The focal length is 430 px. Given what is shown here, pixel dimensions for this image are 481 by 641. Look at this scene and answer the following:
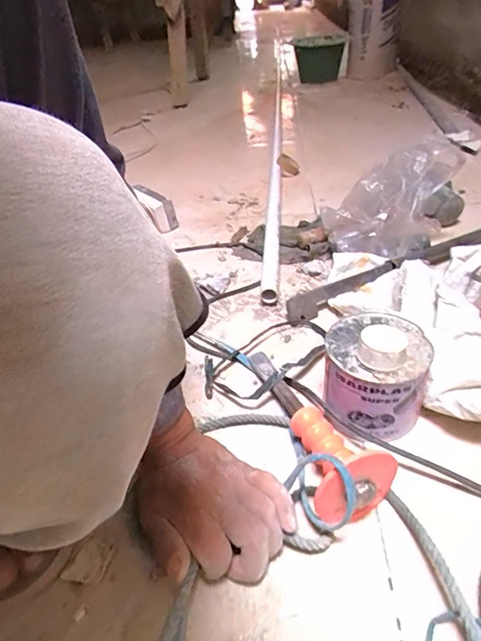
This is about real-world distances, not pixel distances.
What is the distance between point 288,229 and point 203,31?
2.032 m

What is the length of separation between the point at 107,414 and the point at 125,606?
30.5 centimetres

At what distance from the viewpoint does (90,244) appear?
0.349 ft

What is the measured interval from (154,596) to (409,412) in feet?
0.896

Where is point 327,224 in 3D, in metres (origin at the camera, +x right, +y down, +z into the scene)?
(0.143, -0.159, 0.699)

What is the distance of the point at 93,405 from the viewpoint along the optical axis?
0.354 ft

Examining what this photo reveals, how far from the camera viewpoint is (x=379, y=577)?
33.9 cm

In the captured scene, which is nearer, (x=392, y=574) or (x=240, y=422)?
(x=392, y=574)

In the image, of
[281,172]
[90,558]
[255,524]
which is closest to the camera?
[255,524]

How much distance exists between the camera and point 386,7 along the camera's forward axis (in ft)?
5.873

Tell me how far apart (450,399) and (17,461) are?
404 millimetres

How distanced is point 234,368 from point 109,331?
431 millimetres

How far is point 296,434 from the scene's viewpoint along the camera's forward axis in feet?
1.375

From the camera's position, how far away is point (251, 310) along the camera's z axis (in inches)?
24.49

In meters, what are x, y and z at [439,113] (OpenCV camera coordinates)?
(0.647, -0.674, 1.378)

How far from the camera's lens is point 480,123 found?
1324 mm

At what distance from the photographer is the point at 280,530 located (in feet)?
1.120

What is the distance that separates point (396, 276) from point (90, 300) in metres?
0.545

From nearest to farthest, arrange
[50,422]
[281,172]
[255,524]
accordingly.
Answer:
1. [50,422]
2. [255,524]
3. [281,172]

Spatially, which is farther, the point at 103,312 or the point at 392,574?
the point at 392,574

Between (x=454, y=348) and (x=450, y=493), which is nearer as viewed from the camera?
(x=450, y=493)

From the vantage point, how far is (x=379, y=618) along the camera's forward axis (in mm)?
319

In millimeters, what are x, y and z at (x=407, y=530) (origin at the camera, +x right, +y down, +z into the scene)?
(142, 179, 367)
